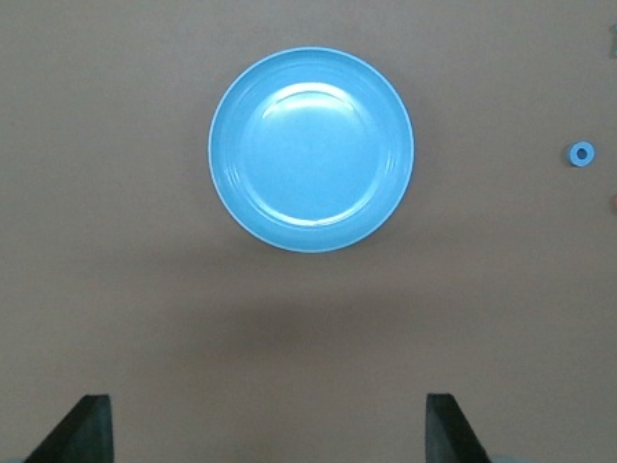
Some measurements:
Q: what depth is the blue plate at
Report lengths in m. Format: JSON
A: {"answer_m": 0.530}
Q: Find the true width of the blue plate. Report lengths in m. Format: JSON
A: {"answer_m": 0.197}
